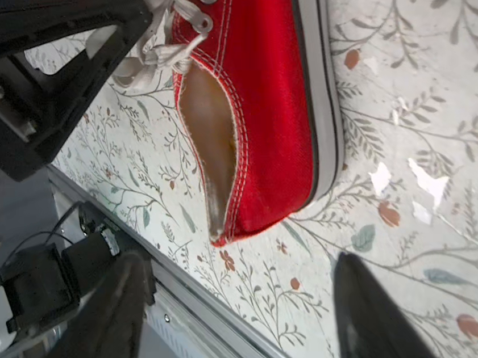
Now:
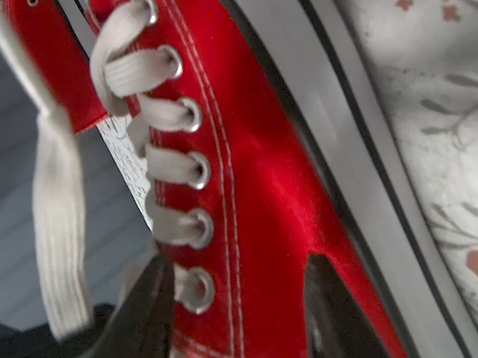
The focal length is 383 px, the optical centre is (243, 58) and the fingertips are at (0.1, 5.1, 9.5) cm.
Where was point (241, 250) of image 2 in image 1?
[232, 10]
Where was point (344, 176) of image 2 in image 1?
out of view
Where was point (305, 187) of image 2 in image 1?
out of view
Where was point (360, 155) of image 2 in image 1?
out of view
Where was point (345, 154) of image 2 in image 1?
out of view
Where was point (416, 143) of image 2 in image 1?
out of view
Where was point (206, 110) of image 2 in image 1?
out of view
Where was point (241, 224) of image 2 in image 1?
out of view
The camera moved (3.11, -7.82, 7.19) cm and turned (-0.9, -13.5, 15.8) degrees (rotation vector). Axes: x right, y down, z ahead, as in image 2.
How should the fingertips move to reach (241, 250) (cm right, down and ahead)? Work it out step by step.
Match in image 1: (232, 10)
Lens distortion: small
With the camera's turn undone = (232, 10) rotated by (0.9, 13.5, -15.8) degrees = (308, -5)
Shift in y = -5 - 250 = -255 px
Pixels from centre = -5 - 58 = -63 px
Depth = (focal length * move down - pixels from centre * move ahead) / shift = (383 * (-7.82) - (-63) * 7.19) / (-255) = (-2995.06 - (-452.97)) / (-255) = -2542.09 / (-255) = 10.0 cm
Right of the camera: about 0.0 cm
Down from the camera: about 4.7 cm
From the fingertips = (right, down, depth) - fingertips = (0.0, 4.7, 10.0) - (0.1, 5.1, 9.5) = (-0.1, -0.4, 0.5) cm
Between the fingers? maybe
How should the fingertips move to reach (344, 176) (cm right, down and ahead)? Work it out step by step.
Match in image 1: out of view, so can't triangulate
Estimated depth: about 10.0 cm
Right of the camera: about 2.6 cm
Down from the camera: about 2.9 cm
From the fingertips = (right, down, depth) - fingertips = (2.6, 2.9, 10.0) - (0.1, 5.1, 9.5) = (2.5, -2.2, 0.5) cm
Between the fingers? maybe
